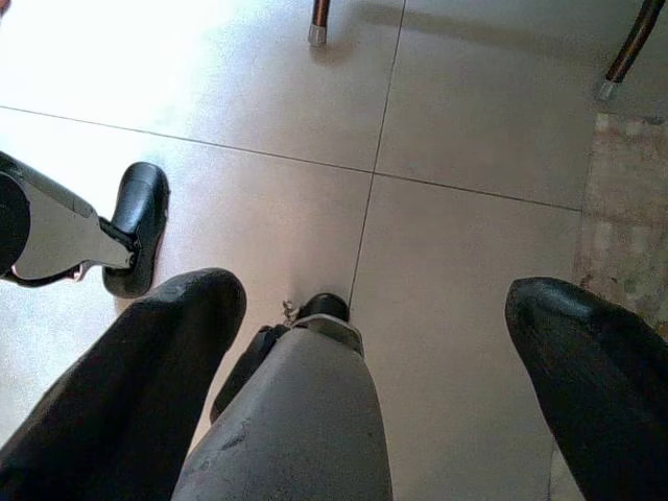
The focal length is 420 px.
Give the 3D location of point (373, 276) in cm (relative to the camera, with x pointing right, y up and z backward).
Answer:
(5.3, -3.8, -58.3)

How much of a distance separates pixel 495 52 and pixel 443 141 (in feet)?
0.457

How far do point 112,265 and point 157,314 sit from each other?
1.616 feet

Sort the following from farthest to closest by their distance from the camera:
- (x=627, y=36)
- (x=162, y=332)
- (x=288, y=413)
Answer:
(x=627, y=36), (x=288, y=413), (x=162, y=332)

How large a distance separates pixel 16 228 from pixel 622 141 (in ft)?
2.280

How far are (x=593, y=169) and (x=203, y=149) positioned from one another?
0.542 m

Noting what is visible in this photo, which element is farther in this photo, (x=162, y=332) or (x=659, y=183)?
(x=659, y=183)

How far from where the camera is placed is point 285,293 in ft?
1.932

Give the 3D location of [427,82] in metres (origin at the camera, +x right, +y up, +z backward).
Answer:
(0.126, 0.226, -0.572)

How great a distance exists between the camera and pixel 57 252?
0.350 metres

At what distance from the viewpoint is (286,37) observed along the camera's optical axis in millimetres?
574

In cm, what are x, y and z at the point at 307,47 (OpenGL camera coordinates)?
(-3.8, 27.6, -57.4)

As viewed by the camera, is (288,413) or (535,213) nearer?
(288,413)

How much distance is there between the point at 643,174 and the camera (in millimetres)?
581

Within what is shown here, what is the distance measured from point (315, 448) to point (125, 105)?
23.67 inches

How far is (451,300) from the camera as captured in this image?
58.6 cm

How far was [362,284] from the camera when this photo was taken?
1.917 feet

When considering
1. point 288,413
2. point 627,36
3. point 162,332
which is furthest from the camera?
point 627,36

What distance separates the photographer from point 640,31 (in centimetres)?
51.6

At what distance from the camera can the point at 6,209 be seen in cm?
27.8

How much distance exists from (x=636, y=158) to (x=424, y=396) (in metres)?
0.443

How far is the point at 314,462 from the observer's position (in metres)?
0.113

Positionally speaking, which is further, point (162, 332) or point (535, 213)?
point (535, 213)
